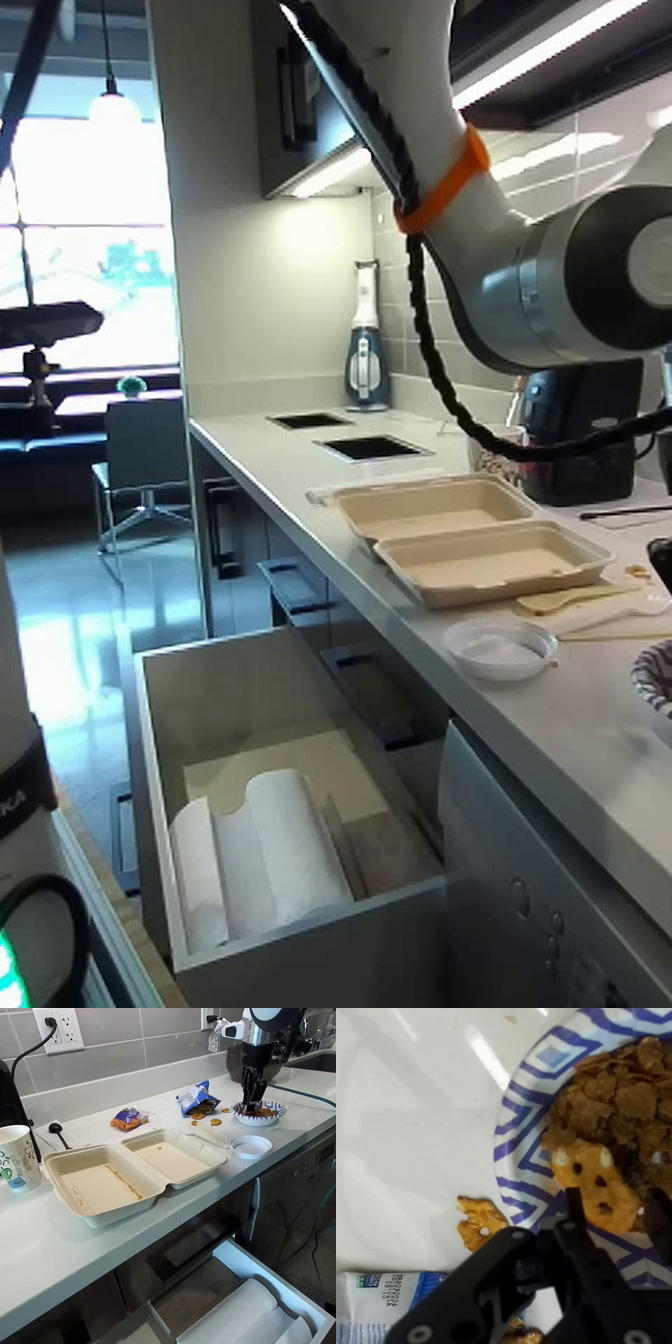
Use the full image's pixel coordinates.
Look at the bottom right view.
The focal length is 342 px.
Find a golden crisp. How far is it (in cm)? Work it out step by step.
Position in the image: (613, 1194)
Opposite edges: (568, 1143), (627, 1233)
Size in pixels = √((627 - 568)² + (1233 - 1143)²) = 108 px
Physical size ≈ 5.2 cm
Distance = focal length · physical size / size in pixels = 342 · 5.2 / 108 = 16.5 cm
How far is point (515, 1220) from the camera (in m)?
0.173
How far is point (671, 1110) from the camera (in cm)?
15.8
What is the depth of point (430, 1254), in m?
0.230
